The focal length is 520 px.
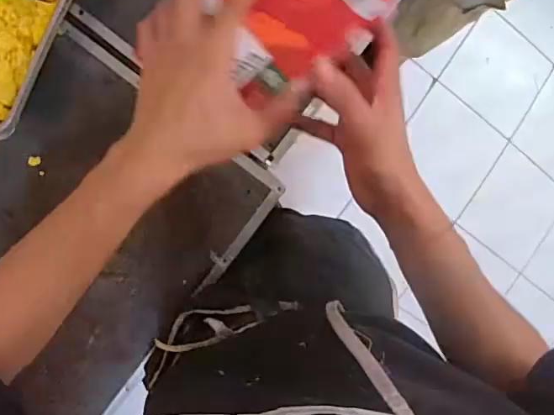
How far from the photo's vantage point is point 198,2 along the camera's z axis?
0.337 meters

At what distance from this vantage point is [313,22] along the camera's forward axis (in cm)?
35.3

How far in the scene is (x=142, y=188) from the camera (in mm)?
331

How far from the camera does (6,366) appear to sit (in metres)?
0.302

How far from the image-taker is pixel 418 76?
4.640ft

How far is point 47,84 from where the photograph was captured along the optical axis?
580 millimetres

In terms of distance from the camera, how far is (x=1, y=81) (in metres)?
0.551

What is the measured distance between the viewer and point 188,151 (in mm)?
335

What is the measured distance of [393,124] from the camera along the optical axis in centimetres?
34.9
